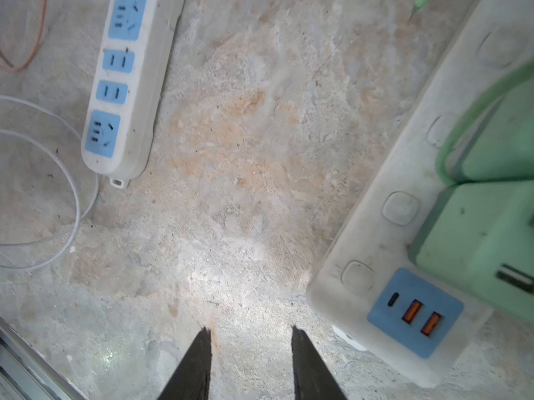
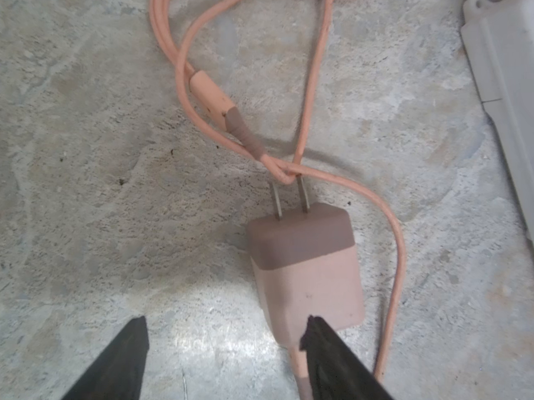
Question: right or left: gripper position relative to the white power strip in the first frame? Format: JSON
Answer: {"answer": "right"}

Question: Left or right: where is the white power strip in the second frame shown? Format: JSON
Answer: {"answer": "right"}

